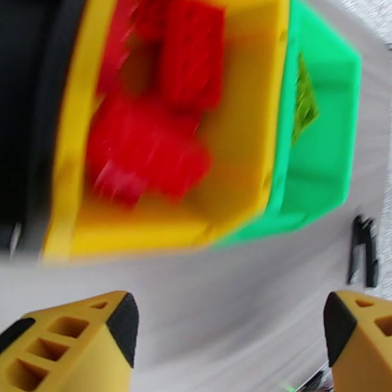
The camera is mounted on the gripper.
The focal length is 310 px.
<question>What side-to-side motion aligns the claw with the green bin located at column 323, row 133?</question>
<answer>Right 0.095 m.</answer>
<question>Is the separation between the yellow bin located at column 140, row 230 and the tool tip below 0.04 m?</question>
<answer>Nope.</answer>
<question>If the end effector travels 0.5 m straight along where it's pointed, does it stop short of the green bin located at column 323, row 133?</question>
<answer>Nope.</answer>
